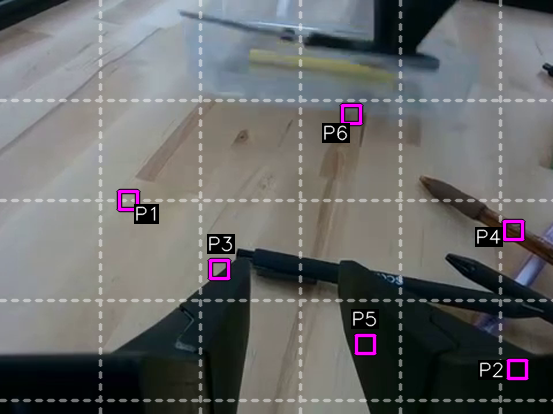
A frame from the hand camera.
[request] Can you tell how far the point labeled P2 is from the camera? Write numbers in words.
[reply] forty-three millimetres
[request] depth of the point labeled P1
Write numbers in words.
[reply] two hundred twenty millimetres
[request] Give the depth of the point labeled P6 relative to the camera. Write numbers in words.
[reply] three hundred fifteen millimetres
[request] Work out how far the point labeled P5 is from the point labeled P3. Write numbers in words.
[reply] one hundred twenty millimetres
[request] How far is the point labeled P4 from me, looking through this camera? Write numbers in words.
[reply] two hundred sixteen millimetres
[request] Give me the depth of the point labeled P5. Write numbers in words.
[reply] eighty-five millimetres
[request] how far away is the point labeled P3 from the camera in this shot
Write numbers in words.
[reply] one hundred ninety-four millimetres
